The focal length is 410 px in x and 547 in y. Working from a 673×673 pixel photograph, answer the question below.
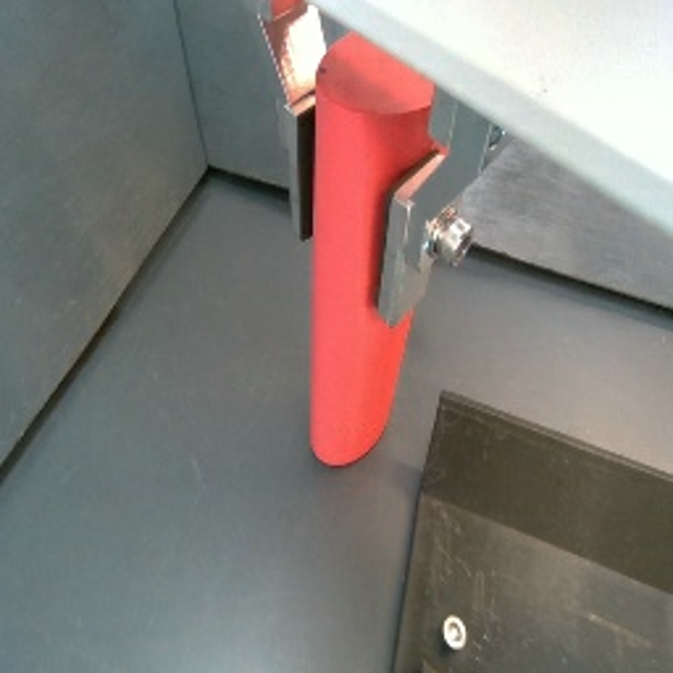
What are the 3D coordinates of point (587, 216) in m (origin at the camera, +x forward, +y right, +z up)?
(0.277, 0.176, 0.062)

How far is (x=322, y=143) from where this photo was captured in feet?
0.429

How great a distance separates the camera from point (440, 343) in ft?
0.870

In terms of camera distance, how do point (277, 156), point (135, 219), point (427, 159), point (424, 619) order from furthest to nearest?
point (277, 156) → point (135, 219) → point (424, 619) → point (427, 159)

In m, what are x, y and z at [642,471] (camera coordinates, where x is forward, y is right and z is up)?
(0.185, 0.142, -0.045)

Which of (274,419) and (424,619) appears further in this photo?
(274,419)

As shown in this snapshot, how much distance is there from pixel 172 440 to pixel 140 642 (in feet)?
0.248

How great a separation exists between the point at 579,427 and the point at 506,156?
145 millimetres

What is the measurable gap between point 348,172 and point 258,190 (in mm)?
215

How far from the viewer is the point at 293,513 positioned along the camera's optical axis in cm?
21.1

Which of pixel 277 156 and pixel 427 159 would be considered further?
pixel 277 156

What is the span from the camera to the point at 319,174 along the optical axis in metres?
0.141

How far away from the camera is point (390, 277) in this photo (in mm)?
151

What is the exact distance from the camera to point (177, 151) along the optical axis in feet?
1.040

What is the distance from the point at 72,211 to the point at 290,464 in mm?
179

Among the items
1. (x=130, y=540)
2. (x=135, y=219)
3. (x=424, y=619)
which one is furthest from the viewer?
(x=135, y=219)

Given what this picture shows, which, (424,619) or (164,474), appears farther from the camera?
(164,474)

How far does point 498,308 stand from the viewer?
280 millimetres

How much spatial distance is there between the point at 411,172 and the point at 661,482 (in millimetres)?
157

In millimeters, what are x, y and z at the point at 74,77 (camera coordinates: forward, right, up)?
(264, -164, 127)

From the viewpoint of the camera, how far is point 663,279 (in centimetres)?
27.1

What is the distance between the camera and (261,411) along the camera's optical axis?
239 millimetres
